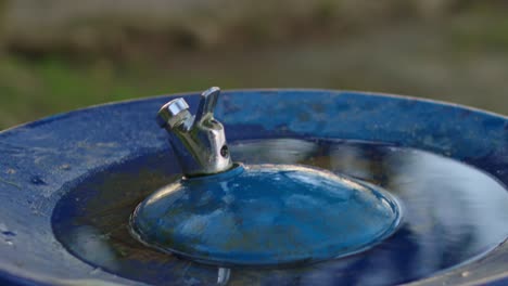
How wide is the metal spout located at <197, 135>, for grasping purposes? Just about 3.7 cm.
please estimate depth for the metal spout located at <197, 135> About 88.4 cm.
